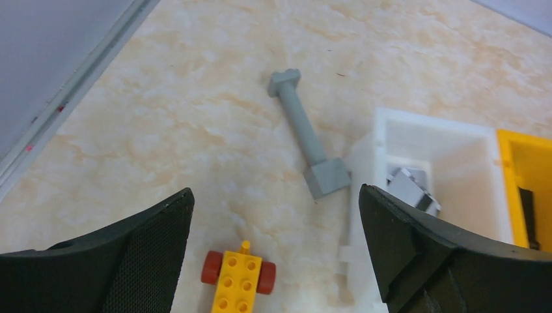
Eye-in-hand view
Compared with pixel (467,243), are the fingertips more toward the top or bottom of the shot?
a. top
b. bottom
a. top
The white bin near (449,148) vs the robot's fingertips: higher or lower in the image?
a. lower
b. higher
b. higher
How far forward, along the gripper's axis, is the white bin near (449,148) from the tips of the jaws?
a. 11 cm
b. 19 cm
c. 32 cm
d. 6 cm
a. 11 cm
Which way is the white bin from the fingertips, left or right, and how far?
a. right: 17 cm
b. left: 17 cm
a. right: 17 cm
